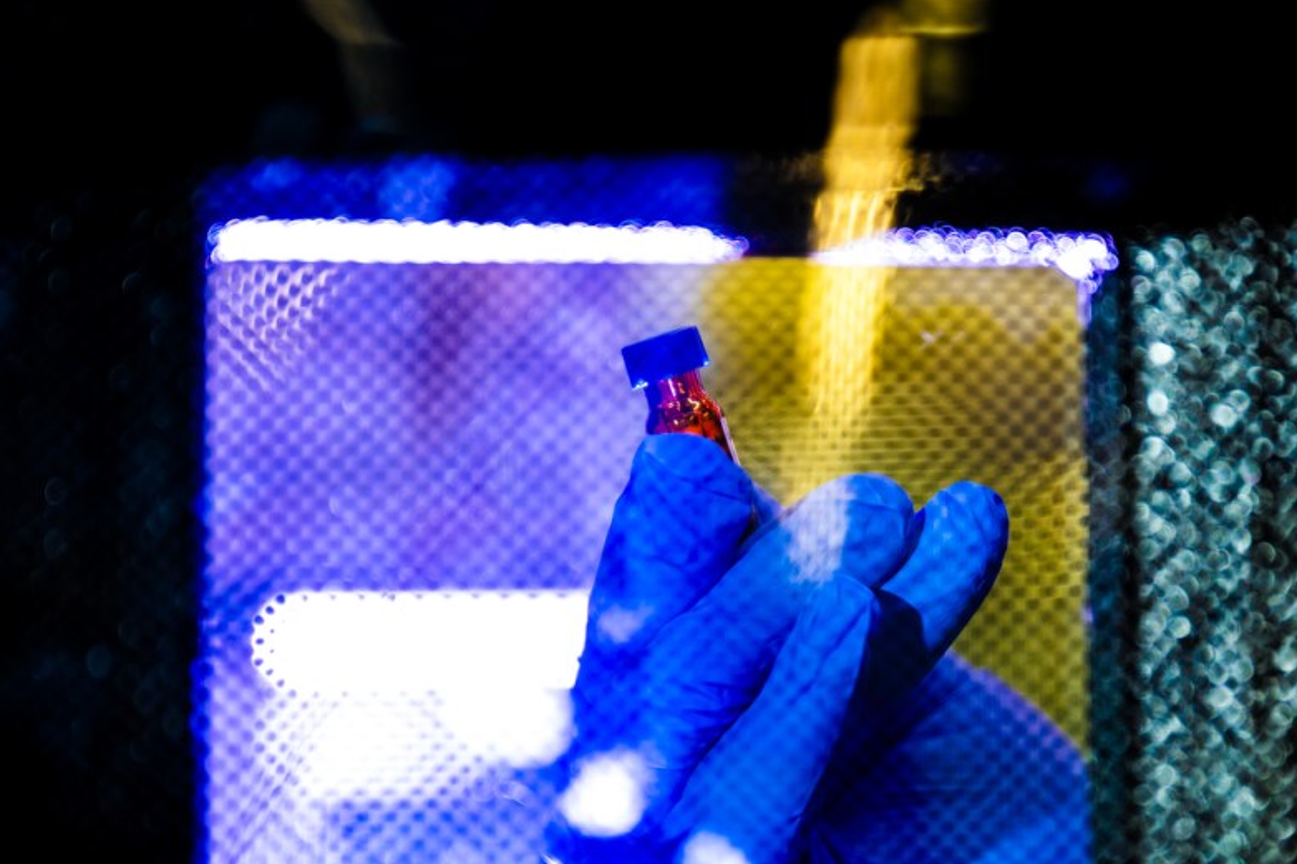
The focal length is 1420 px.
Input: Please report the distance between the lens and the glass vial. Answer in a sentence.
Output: It's roughly 22 cm from the lens.
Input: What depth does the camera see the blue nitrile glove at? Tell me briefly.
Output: Depth: 22 cm.
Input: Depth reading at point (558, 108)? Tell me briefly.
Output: Close to 20 cm.
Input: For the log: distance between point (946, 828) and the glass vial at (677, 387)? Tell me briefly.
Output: approx 8 cm
